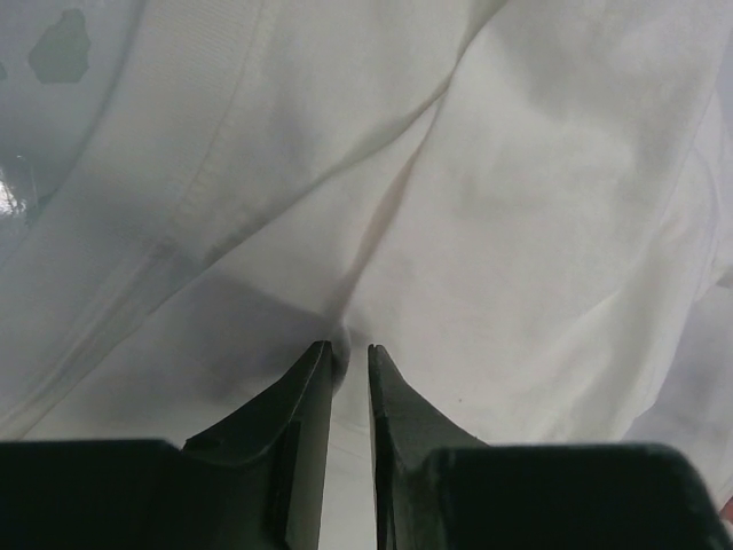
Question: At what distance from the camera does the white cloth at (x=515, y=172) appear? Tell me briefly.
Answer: The white cloth at (x=515, y=172) sits 0.163 meters from the camera.

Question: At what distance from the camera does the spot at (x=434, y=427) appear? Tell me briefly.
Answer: The spot at (x=434, y=427) sits 0.081 meters from the camera.

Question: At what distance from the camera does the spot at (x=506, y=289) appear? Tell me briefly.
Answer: The spot at (x=506, y=289) sits 0.188 meters from the camera.

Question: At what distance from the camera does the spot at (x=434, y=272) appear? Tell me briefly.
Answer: The spot at (x=434, y=272) sits 0.166 meters from the camera.

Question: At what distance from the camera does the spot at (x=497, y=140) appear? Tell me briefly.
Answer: The spot at (x=497, y=140) sits 0.155 meters from the camera.

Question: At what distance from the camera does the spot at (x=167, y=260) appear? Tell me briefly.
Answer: The spot at (x=167, y=260) sits 0.124 meters from the camera.

